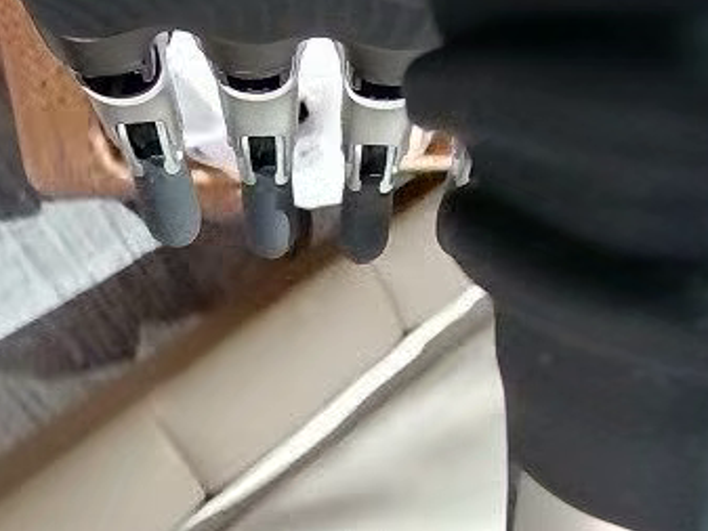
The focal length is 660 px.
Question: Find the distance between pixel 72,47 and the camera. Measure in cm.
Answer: 11.0 centimeters from the camera.

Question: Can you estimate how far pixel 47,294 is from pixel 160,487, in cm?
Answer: I get 26.3 centimeters.

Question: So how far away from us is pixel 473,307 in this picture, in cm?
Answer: Pixel 473,307 sits about 58.9 centimeters away.

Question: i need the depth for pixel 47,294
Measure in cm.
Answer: Depth: 58.7 centimeters.

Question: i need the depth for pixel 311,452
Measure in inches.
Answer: 18.0 inches.

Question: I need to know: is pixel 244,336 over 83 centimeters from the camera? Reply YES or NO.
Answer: NO

